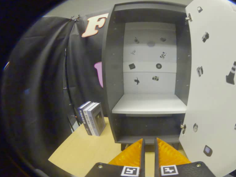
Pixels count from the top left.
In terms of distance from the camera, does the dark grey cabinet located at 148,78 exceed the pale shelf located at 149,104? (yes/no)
Yes.
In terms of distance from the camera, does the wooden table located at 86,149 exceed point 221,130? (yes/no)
Yes.
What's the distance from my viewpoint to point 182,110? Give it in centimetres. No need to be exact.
36 centimetres or so.
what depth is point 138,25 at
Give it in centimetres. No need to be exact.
I'd say 58 centimetres.
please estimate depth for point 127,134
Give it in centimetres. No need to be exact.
Around 50 centimetres.
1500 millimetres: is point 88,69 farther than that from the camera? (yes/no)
No.
